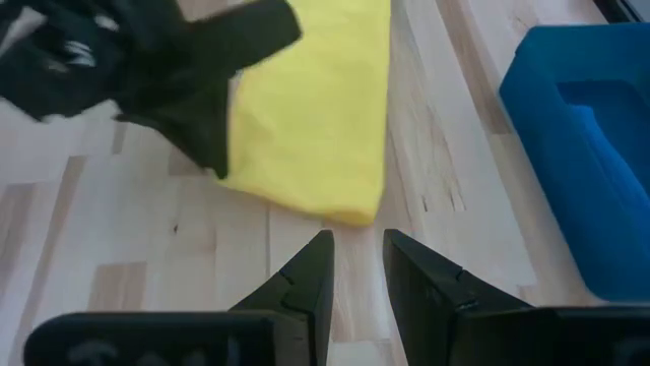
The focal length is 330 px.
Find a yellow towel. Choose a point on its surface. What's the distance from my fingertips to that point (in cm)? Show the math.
Where the fingertips would meet: at (359, 240), depth ≈ 10.9 cm
Yellow towel: at (306, 143), depth ≈ 31.6 cm
Ahead = object depth - fingertip depth = 31.6 - 10.9 = 20.7 cm
Right of the fingertips ≈ -3.1 cm
Down from the fingertips ≈ -5.7 cm
Total distance = √(ahead² + right² + down²) = √(20.7² + (-3.1)² + (-5.7)²) = 21.7 cm
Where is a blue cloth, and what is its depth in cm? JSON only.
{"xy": [576, 81], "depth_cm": 37.6}
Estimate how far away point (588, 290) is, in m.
0.270
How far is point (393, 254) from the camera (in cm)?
9.1
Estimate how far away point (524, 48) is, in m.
0.316
